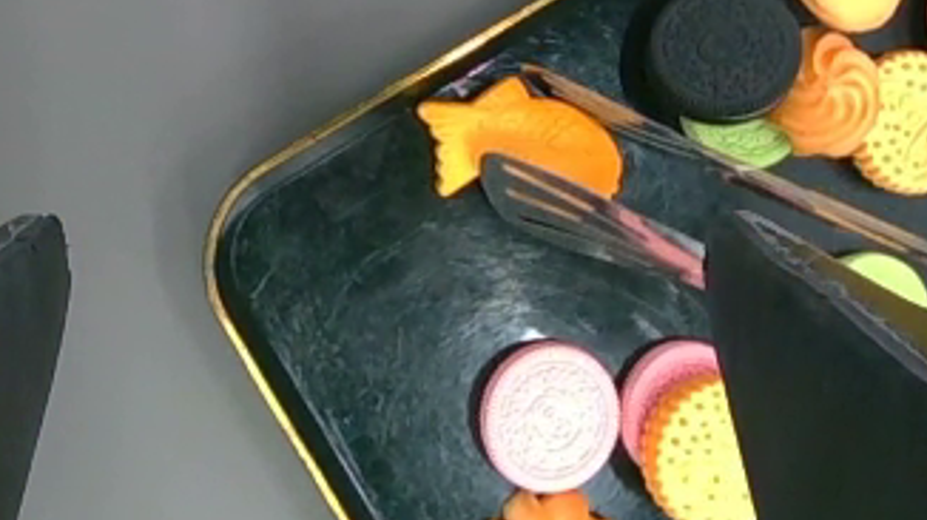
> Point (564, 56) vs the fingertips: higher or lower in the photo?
Point (564, 56) is higher in the photo.
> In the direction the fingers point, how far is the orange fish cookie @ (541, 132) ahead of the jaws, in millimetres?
Still 125mm.
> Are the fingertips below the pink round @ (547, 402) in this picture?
No.
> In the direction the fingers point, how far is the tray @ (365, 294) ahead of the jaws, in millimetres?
Still 86mm.
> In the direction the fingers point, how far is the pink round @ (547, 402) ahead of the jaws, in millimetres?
Still 64mm.
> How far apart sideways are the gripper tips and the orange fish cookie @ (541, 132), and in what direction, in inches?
It comes to 1.9in right.
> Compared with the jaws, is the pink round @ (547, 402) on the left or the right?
I'm going with right.
